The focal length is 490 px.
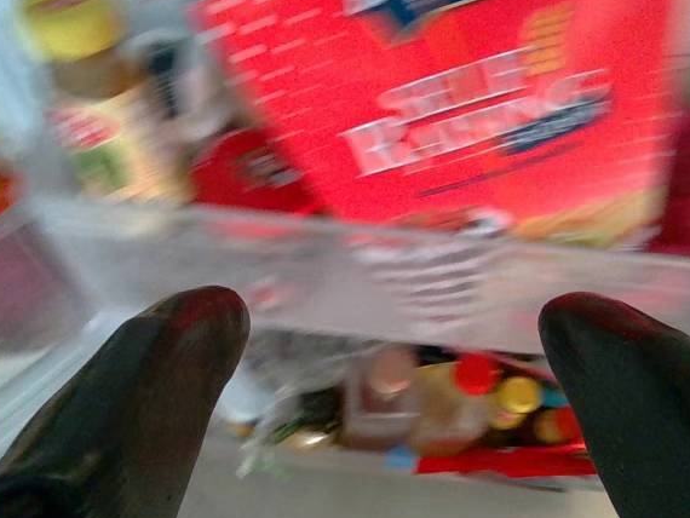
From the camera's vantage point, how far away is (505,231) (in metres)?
0.20

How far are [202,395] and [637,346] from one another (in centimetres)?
6.9

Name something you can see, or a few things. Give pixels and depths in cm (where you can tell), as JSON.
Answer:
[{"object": "yellow-capped jar", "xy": [80, 88]}, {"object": "red box", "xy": [473, 88], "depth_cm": 15.3}]

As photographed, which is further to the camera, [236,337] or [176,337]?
[236,337]

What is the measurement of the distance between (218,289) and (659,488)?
3.11 inches

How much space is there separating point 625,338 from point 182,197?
0.18 m

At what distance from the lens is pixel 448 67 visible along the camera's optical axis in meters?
0.15

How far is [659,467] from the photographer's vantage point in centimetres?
6.7

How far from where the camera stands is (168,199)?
20.4 centimetres

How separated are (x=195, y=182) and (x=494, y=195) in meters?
0.12

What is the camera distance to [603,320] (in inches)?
3.18

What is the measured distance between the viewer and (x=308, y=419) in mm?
492

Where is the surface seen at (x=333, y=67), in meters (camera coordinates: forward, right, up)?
(0.159, -0.004, 0.063)

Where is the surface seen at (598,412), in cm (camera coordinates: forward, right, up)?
(8.0, 4.2, -2.6)

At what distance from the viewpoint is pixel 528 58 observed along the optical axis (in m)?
0.14

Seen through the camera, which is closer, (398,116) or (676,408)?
(676,408)

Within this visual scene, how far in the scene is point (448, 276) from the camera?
20.3cm

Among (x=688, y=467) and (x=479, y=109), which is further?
(x=479, y=109)
